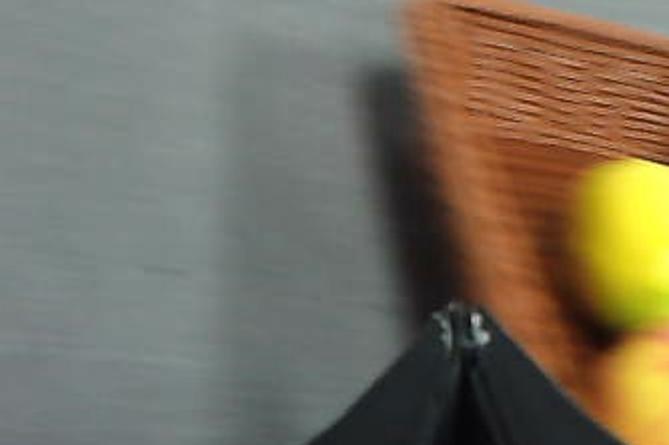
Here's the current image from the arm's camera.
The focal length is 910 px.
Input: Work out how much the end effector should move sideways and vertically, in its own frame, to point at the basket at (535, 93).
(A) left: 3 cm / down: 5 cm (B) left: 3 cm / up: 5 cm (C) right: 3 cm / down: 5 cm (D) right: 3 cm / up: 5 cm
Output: C
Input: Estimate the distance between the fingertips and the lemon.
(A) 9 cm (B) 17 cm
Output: B
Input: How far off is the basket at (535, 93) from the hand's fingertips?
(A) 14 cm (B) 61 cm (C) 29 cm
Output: C
